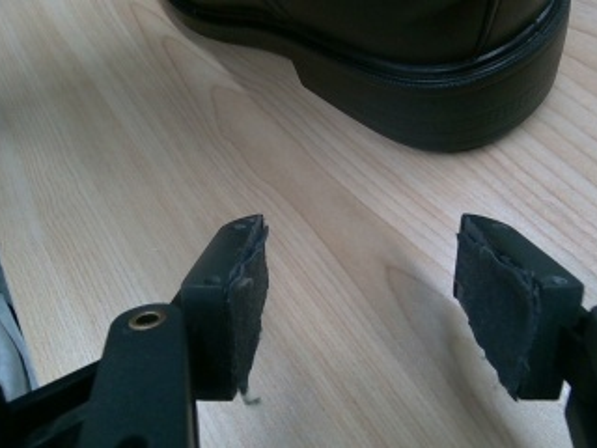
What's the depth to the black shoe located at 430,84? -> Close to 12.5 cm.
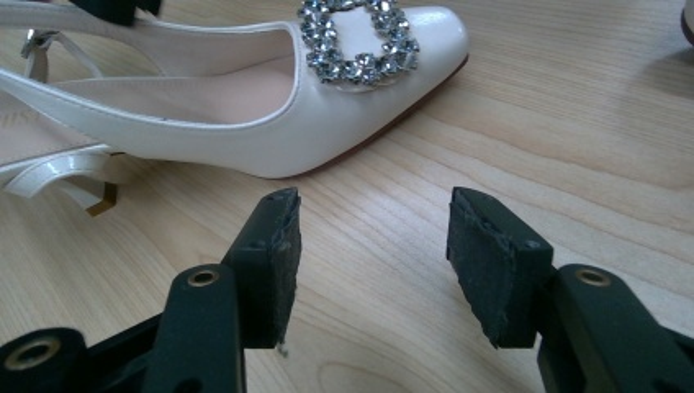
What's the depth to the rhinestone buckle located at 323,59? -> Close to 12.8 cm.
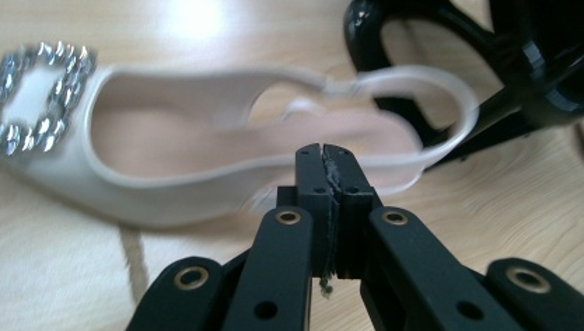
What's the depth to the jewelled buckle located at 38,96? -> Close to 15.5 cm.
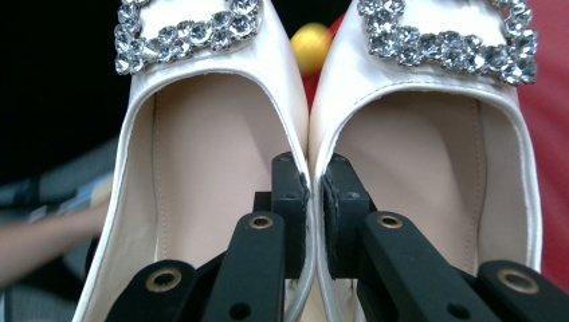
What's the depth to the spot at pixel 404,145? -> Close to 14.4 cm.
